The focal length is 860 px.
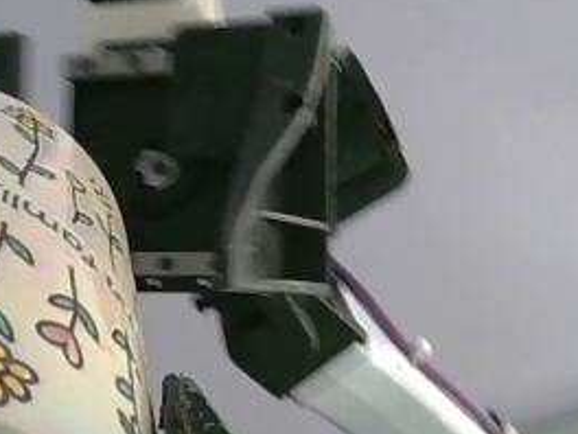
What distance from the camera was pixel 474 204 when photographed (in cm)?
83.8

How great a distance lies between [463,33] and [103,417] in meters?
0.718

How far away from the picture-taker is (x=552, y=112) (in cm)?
81.4

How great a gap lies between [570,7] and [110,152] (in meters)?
0.558

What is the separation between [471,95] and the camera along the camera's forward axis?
79.5 cm

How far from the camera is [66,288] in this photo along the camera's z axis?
114mm

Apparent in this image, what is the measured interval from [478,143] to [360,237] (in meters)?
0.135

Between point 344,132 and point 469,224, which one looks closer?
point 344,132

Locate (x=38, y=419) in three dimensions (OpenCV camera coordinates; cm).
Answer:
(-2.6, 2.1, 8.6)

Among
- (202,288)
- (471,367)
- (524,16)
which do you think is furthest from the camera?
(471,367)

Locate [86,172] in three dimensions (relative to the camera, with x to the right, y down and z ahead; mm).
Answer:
(-38, -8, 157)

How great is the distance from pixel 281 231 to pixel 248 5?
46.9 centimetres

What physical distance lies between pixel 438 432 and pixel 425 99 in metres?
0.369

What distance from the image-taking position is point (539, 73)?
79.7 centimetres

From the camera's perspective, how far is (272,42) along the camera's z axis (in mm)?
309

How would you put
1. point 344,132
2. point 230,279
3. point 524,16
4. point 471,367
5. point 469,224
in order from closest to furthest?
point 230,279, point 344,132, point 524,16, point 469,224, point 471,367

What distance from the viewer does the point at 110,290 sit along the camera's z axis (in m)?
0.129

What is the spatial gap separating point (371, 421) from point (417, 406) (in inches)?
1.06

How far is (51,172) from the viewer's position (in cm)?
14.2

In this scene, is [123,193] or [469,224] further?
[469,224]

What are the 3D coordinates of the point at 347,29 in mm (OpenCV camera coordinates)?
(46, -158, 755)

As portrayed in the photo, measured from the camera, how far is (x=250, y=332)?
41.6cm

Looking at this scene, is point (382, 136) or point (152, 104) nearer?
point (152, 104)
